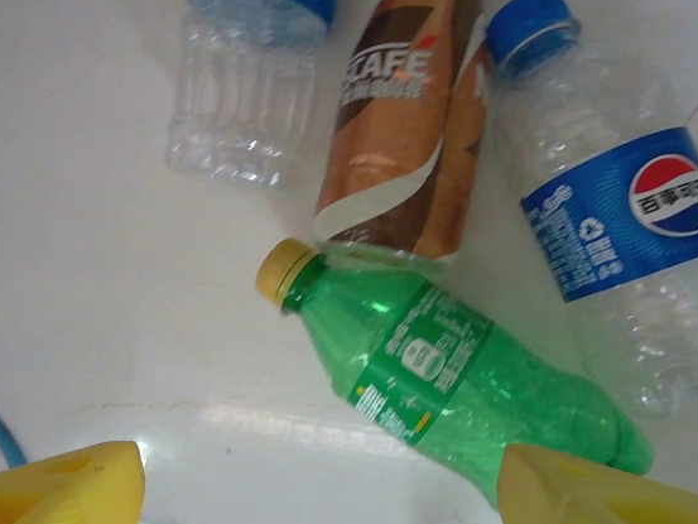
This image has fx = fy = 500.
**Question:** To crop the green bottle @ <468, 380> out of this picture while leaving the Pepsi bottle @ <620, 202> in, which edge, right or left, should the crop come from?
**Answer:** Left.

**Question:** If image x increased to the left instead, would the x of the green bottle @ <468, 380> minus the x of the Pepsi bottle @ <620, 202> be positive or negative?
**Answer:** Positive.

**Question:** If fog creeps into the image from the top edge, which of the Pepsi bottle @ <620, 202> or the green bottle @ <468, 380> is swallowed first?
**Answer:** The Pepsi bottle.

